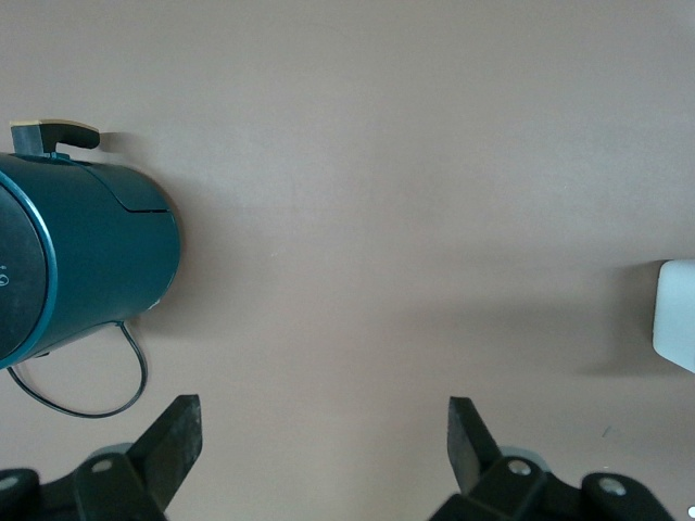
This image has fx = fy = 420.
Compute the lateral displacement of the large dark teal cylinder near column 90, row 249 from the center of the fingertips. Left 255 millimetres
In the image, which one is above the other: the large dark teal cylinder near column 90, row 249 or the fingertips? The large dark teal cylinder near column 90, row 249
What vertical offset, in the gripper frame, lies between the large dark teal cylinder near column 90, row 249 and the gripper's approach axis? Up 56 millimetres
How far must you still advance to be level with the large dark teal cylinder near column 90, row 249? Around 266 millimetres
